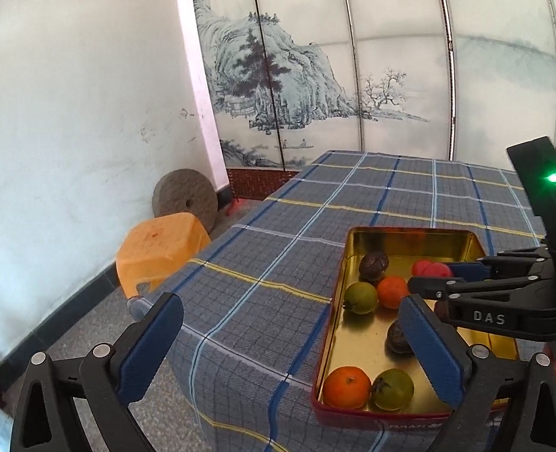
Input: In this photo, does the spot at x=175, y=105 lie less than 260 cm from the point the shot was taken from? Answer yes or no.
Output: yes
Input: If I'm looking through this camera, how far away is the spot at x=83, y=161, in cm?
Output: It's roughly 106.7 cm from the lens.
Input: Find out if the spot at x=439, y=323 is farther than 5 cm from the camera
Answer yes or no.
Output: yes
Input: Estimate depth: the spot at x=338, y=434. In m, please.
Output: It's about 0.170 m away.
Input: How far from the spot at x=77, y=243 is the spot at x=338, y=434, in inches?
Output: Roughly 58.6 in.
